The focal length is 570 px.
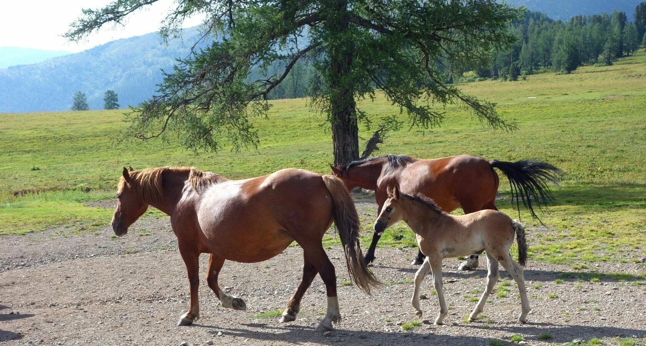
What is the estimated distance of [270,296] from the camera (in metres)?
8.80

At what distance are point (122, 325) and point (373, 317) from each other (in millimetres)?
3287

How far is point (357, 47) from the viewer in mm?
17125

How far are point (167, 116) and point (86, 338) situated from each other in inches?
651

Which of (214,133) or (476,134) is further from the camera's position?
(476,134)

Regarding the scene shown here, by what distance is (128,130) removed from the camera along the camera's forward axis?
65.1 ft

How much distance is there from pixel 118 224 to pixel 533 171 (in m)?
6.89

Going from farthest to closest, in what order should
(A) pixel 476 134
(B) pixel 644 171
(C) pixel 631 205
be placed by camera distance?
(A) pixel 476 134
(B) pixel 644 171
(C) pixel 631 205

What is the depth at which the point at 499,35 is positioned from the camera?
62.7ft

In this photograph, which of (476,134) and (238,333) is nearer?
(238,333)

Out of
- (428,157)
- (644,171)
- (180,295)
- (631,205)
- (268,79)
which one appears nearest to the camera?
(180,295)

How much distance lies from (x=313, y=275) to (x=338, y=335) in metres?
0.90

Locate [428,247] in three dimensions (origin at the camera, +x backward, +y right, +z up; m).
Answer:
(-7.00, 1.29, -0.91)

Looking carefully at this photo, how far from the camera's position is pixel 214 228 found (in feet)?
24.0

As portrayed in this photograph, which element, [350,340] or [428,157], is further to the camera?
[428,157]

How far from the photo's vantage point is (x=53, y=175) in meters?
33.3

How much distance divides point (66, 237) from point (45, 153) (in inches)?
1431

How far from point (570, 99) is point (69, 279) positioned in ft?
194

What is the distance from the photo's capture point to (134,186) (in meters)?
8.48

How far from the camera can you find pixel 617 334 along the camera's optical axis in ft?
19.6

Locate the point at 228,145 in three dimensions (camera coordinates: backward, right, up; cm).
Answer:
(-4453, -738, 218)

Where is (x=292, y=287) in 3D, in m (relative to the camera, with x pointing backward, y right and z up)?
(-9.14, -0.49, -1.84)

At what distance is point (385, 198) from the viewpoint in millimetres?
10469
